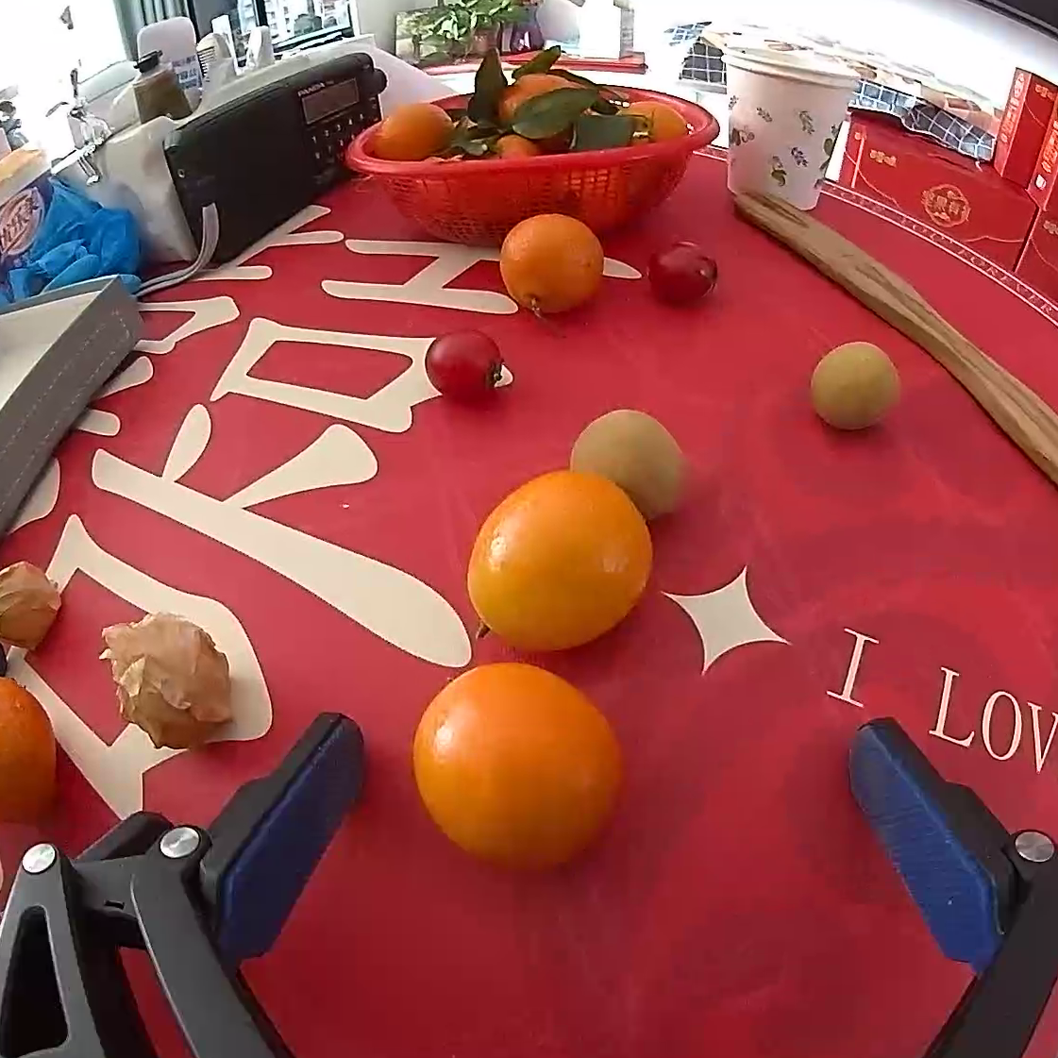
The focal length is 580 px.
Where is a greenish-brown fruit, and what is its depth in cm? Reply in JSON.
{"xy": [629, 461], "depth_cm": 12.7}
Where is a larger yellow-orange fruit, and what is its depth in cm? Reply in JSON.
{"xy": [560, 558], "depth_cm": 10.6}
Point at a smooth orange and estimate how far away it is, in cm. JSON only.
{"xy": [516, 764], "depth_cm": 8.2}
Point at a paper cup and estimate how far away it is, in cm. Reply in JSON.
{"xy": [787, 139], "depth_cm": 22.2}
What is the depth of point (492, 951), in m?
0.090
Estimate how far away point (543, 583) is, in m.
0.106
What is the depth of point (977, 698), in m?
0.116
